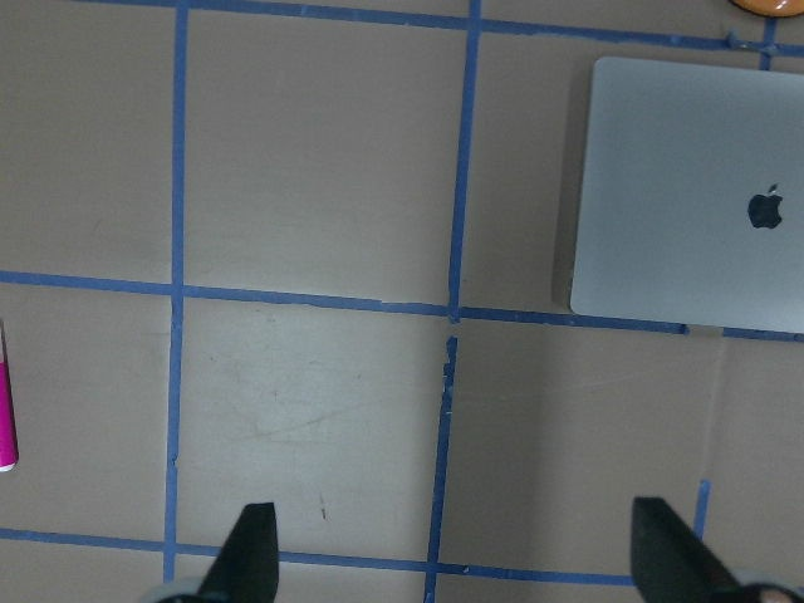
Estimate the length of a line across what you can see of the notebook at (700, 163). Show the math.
Actual size ≈ 21.5 cm
Opposite edges: (686, 323), (709, 67)
Size in the image = √((709 − 686)² + (323 − 67)²) = 257 px
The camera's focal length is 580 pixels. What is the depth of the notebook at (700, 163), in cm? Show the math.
Depth = focal length × actual size / size in the image = 580 × 21.5 / 257 = 48.5 cm
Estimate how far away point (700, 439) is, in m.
0.527
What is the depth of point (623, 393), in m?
0.522
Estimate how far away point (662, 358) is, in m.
0.518
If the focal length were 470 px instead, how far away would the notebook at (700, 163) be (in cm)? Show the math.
Depth = focal length × actual size / size in the image = 470 × 21.5 / 257 = 39.3 cm
